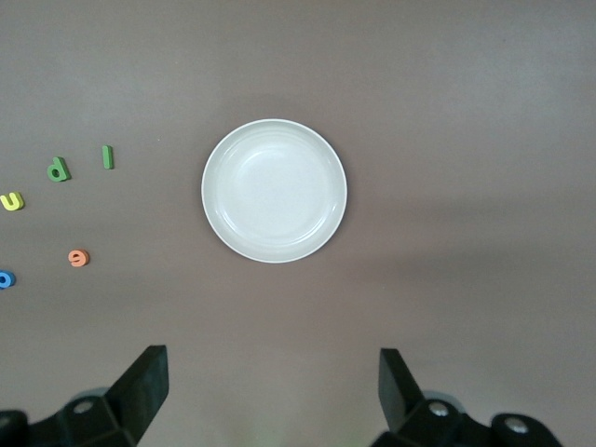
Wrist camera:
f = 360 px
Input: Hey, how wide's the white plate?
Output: 19.9 centimetres
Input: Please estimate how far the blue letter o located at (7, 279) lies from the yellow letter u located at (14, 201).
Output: 12.5 centimetres
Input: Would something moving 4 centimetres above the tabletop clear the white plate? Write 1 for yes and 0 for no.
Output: 1
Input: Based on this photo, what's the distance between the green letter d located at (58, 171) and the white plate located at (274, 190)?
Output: 31.0 centimetres
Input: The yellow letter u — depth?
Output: 51.0 centimetres
